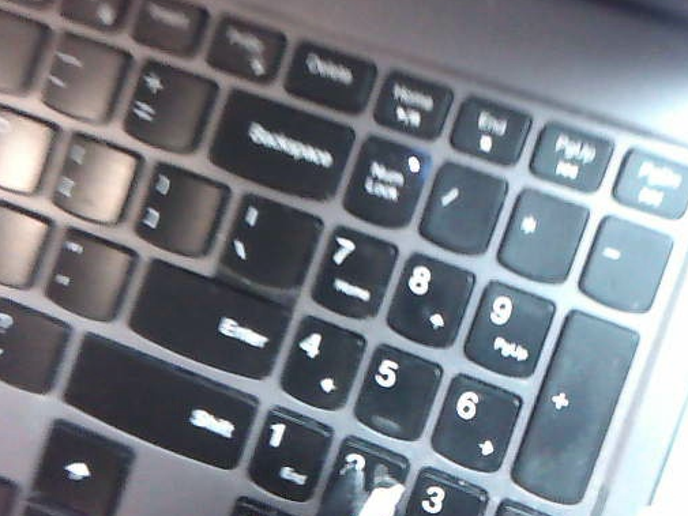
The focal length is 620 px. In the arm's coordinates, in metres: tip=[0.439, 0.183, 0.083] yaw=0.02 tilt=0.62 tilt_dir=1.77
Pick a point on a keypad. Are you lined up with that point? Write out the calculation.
Keypad: at (439, 353)
Where the gripper would land if lowered vertically: (386, 432)
Error right in the image: about 0.009 m
Error up in the image: about 0.015 m
Image right, in the arm's axes = (cos(yaw), sin(yaw)) = (cos(0.02), sin(0.02)) = (1.000, 0.020)
Image up, in the arm's axes = (-sin(yaw), cos(yaw)) = (-0.020, 1.000)
Move = error right * image right + error up * image up = 0.009 * (1.000, 0.020) + 0.015 * (-0.020, 1.000) = (0.009, 0.015) m
Target = tip + move = (0.439, 0.183) + (0.009, 0.015) = (0.448, 0.198) m
Length of the move = sqrt(0.009^2 + 0.015^2) = 0.017 m
Lined up (within 0.02 m)? 0.017 < 0.02, so yes
